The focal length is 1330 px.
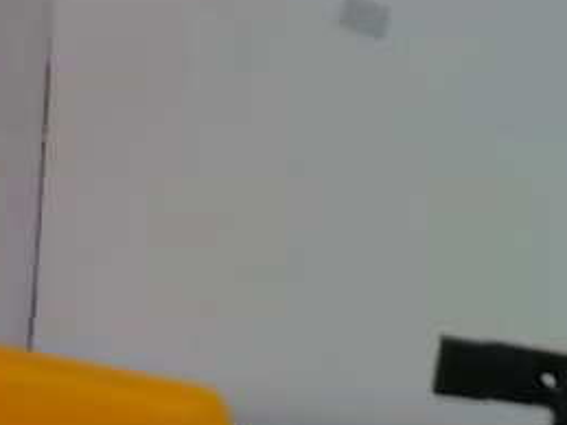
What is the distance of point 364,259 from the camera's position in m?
0.852

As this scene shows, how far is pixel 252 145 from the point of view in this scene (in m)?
0.864

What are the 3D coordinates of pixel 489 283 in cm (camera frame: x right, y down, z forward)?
(12.9, 4.5, 83.1)

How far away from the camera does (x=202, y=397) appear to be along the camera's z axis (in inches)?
18.74

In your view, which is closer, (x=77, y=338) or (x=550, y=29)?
(x=550, y=29)

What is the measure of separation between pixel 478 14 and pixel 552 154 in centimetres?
9.7

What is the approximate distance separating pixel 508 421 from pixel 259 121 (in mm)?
250

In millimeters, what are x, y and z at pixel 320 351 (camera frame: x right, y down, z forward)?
(24, 91, 869)

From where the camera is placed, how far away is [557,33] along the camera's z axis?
0.801 metres

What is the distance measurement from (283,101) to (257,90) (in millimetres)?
18

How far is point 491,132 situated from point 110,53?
252mm

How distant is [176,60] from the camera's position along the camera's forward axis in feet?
2.856

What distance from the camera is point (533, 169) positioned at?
0.815m

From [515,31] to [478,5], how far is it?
0.028 meters

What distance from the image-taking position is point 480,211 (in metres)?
0.827

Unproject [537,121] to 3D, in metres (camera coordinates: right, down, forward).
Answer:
(0.155, -0.056, 0.810)

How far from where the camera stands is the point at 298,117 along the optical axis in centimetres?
85.3

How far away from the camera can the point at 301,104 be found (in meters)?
0.851

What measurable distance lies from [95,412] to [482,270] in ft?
1.292
